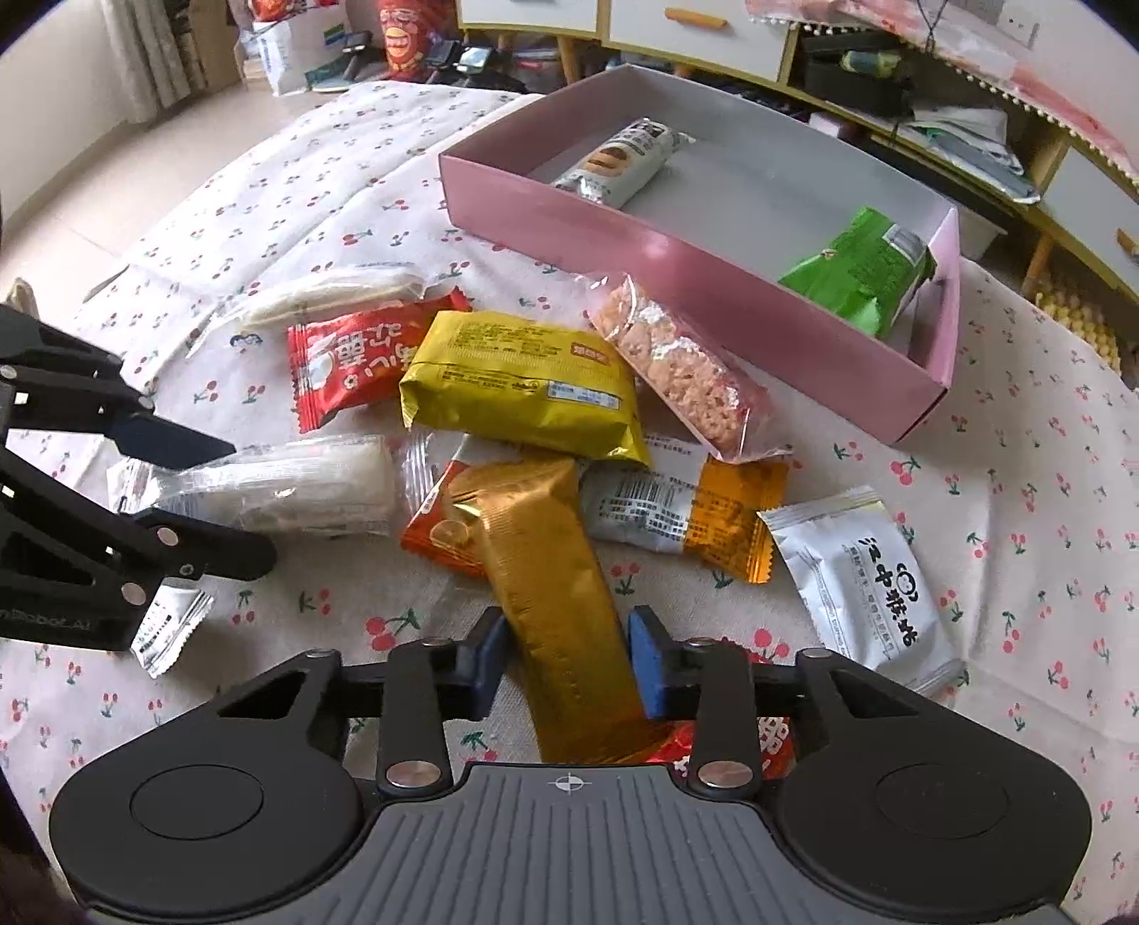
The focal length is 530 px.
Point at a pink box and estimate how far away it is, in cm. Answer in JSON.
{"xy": [761, 191], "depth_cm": 28.1}
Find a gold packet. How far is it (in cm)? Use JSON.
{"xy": [532, 544], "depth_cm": 13.4}
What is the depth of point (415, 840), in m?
0.044
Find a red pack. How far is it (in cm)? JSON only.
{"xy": [349, 361], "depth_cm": 18.1}
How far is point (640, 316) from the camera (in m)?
0.178
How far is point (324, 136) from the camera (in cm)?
32.2
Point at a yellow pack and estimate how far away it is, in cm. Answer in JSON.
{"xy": [484, 373], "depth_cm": 16.5}
